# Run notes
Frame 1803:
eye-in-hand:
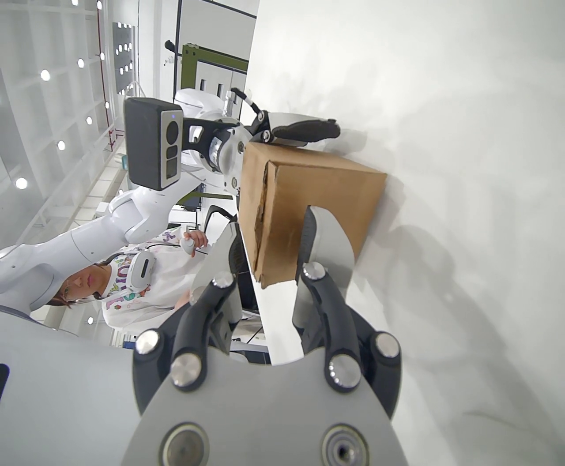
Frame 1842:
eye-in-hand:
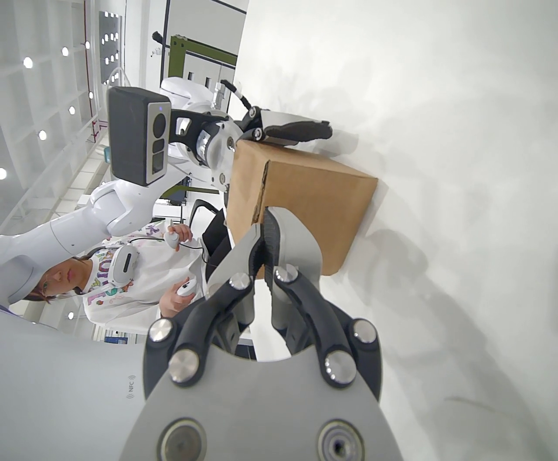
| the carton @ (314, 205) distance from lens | 131 millimeters |
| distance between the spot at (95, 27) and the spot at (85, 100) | 1678 millimeters |
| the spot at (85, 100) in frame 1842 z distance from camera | 4723 millimeters |
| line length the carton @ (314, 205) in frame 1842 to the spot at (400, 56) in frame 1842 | 110 millimeters |
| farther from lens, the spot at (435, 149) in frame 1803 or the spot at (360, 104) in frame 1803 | the spot at (360, 104) in frame 1803 |
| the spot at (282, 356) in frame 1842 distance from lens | 263 millimeters |
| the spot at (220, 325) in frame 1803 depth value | 79 millimeters |
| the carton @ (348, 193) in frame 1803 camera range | 134 millimeters |
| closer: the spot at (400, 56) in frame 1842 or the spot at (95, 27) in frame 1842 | the spot at (400, 56) in frame 1842 |
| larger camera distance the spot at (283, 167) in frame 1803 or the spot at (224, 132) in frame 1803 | the spot at (224, 132) in frame 1803 |
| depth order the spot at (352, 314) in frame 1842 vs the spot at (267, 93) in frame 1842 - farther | the spot at (267, 93) in frame 1842 |
